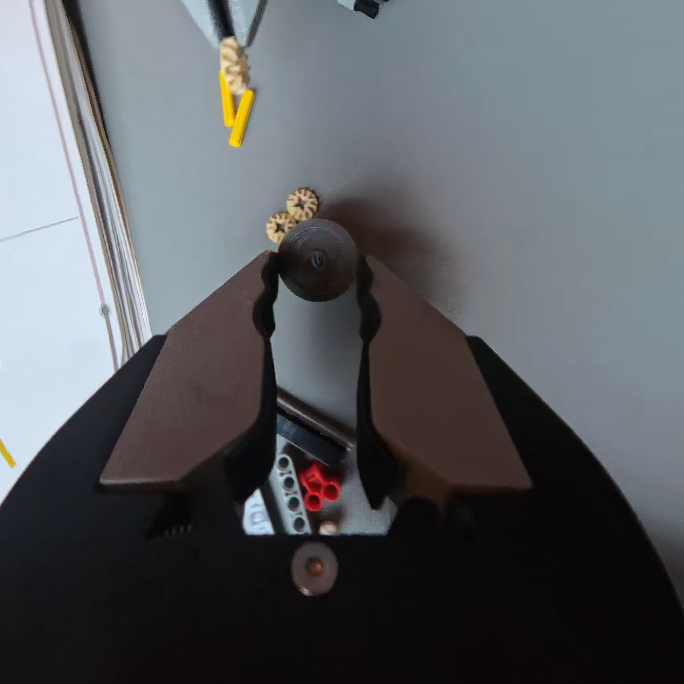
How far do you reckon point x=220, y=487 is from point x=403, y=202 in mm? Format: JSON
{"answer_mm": 123}
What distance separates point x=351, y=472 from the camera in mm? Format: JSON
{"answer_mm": 167}
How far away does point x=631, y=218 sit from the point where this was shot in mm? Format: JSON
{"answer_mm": 145}
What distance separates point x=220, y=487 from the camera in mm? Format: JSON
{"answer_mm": 70}
